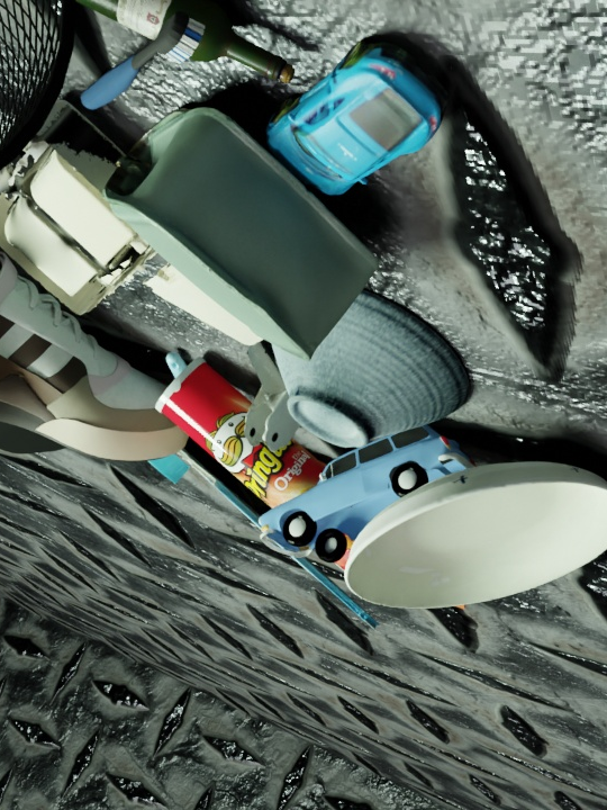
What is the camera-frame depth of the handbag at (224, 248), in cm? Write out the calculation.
Edges: (139, 140), (343, 315)
Physical size parallel to the image plane ≈ 13.5 cm
Apparent size = √((343 - 139)² + (315 - 140)²) = 269 px
Focal length ≈ 1030 px
Depth = focal length × physical size / apparent size = 1030 × 13.5 / 269 = 51.7 cm
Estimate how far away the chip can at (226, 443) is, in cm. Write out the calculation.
Edges: (165, 358), (315, 485)
Physical size parallel to the image plane ≈ 14.6 cm
Apparent size = √((315 - 165)² + (485 - 358)²) = 197 px
Depth = focal length × physical size / apparent size = 1030 × 14.6 / 197 = 76.3 cm
